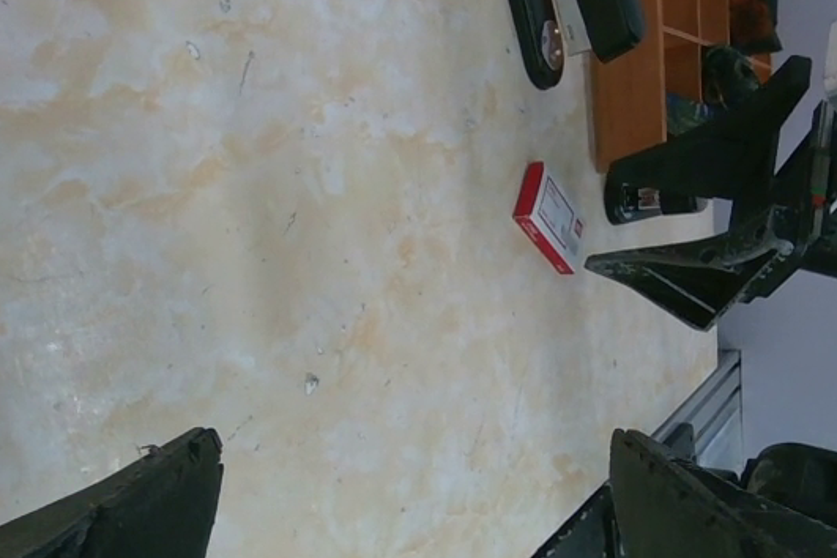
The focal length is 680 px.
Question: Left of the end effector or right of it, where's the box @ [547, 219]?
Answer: Right.

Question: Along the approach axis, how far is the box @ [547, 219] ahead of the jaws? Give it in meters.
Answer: 0.243 m.

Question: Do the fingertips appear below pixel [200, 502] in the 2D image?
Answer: No.

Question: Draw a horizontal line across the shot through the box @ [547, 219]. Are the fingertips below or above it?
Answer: Below.

